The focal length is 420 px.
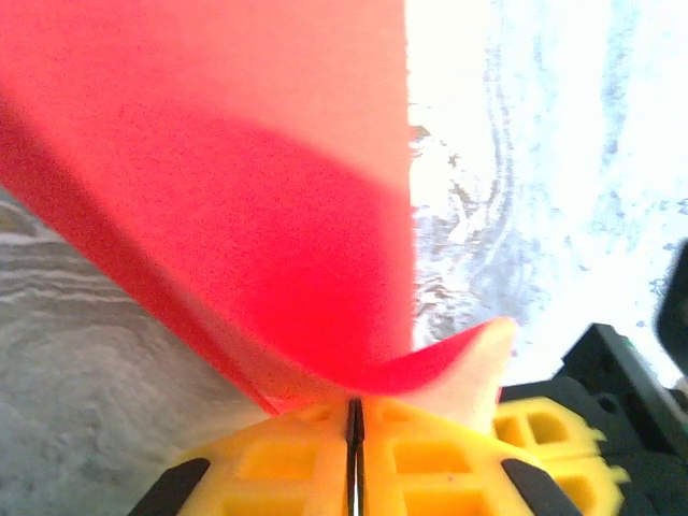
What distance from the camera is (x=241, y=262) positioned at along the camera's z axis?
7.4 cm

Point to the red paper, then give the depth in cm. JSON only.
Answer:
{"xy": [268, 215], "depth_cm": 7.6}

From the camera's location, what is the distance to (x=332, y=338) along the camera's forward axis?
98 millimetres

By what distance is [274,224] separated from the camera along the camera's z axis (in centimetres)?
7.8

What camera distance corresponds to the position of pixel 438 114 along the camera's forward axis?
10.5 cm

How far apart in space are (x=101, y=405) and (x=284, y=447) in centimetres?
2.9

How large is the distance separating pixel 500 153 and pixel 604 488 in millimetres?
102

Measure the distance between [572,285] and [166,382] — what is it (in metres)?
0.263

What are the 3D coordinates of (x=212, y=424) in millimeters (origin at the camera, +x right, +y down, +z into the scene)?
(-26, 31, 79)

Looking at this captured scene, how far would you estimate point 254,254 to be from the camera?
76mm

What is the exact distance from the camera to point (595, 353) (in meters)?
0.160

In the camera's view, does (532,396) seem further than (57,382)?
Yes

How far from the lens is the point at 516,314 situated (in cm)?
19.9

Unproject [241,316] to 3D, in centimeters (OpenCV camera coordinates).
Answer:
(-2.0, 1.1, 7.7)

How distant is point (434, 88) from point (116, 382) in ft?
0.295

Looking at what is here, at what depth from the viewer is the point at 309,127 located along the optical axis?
78 mm

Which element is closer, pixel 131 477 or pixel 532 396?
pixel 131 477
